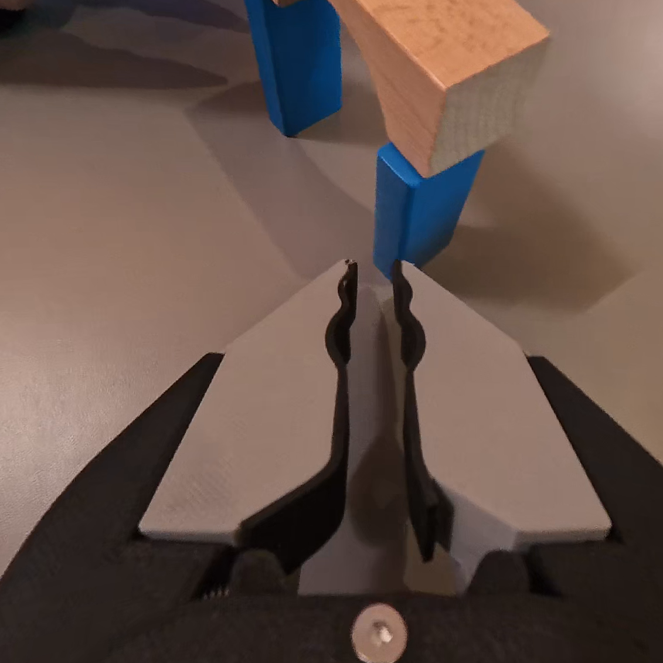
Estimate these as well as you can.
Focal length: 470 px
[request] Which one is closer to the lens, pixel x=558, y=361 or pixel x=231, y=102, in this image?
A: pixel x=558, y=361
B: pixel x=231, y=102
[reply] A: pixel x=558, y=361
[request] Tell me the distance between pixel x=379, y=209 and pixel x=647, y=361.
A: 10.9 cm
B: 19.8 cm
[reply] A: 10.9 cm
[request] Range to pixel x=420, y=247?
A: 104.0 cm
B: 55.2 cm
C: 29.3 cm
D: 15.5 cm
[reply] D: 15.5 cm
[request] What's the depth of pixel x=647, y=361 in this frame?
A: 27.8 cm
B: 15.7 cm
C: 49.3 cm
[reply] B: 15.7 cm
[request] need distance pixel x=231, y=102 to pixel x=423, y=217
A: 11.7 cm
B: 25.1 cm
C: 2.6 cm
D: 5.5 cm
[reply] A: 11.7 cm
